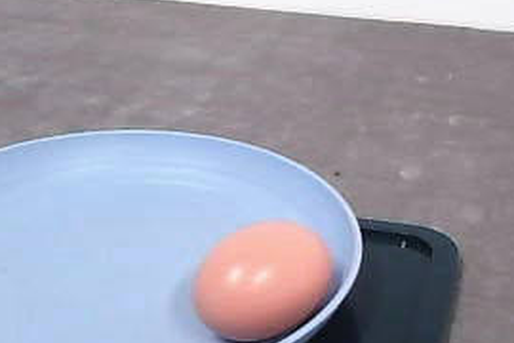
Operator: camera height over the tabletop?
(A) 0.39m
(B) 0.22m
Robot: B
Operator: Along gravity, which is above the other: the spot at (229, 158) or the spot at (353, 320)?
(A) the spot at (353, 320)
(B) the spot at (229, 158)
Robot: B
